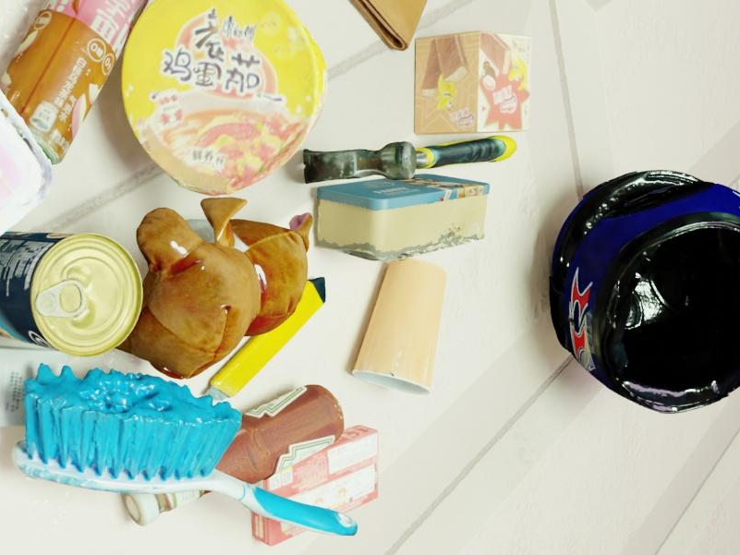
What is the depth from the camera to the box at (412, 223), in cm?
79.4
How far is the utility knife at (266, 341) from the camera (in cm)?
75.2
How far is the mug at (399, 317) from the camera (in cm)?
83.9
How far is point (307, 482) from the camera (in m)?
0.804
